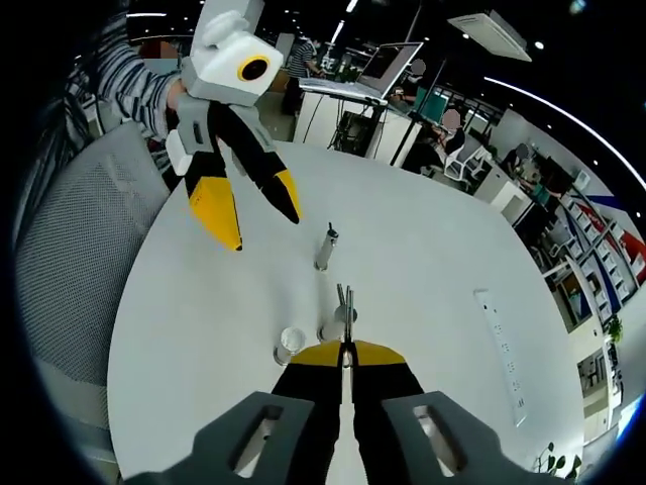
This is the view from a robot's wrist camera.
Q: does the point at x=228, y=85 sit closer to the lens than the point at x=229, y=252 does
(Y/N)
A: Y
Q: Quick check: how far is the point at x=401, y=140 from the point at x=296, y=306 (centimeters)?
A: 202.7 centimetres
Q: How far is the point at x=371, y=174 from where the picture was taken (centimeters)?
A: 52.6 centimetres
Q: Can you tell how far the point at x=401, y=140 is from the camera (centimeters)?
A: 180.7 centimetres
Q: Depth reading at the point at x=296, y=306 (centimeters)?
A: 23.6 centimetres
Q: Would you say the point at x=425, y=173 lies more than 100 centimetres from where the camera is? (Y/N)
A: Y
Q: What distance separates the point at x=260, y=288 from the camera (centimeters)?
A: 23.6 centimetres
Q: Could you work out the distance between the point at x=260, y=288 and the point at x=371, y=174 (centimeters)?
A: 41.6 centimetres
